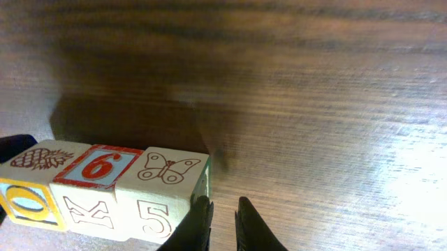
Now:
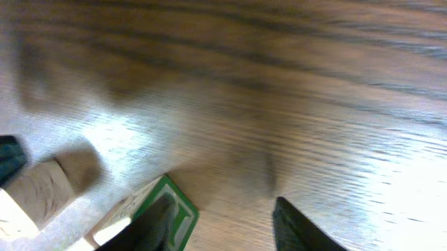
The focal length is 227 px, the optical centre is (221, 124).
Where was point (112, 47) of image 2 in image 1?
[156, 26]
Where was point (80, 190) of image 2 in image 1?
hidden
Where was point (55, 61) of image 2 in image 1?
[90, 53]
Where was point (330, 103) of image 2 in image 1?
[413, 52]
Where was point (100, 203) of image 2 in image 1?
hidden
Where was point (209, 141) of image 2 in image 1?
[269, 117]
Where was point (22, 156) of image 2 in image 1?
on the gripper
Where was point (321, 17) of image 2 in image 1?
out of view
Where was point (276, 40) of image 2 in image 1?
out of view
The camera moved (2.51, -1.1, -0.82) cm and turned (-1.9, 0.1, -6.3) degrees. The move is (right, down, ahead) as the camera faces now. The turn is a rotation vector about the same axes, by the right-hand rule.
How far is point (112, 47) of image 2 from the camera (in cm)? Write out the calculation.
Same point in image 1: (156, 26)
Lens distortion: small
With the camera's turn undone = (156, 26) rotated by (1.9, -0.1, 6.3) degrees = (166, 10)
Parallax in x = 166 - 112 = 54 px
Pixels from centre = 166 - 221 = -55 px
Depth = (focal length * move right - pixels from centre * move ahead) / parallax = (227 * 2.51 - (-55) * (-0.82)) / 54 = (569.77 - 45.1) / 54 = 524.67 / 54 = 9.7 cm
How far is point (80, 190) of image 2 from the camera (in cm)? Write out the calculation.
Same point in image 1: hidden, so can't triangulate
Depth ≈ 14.6 cm
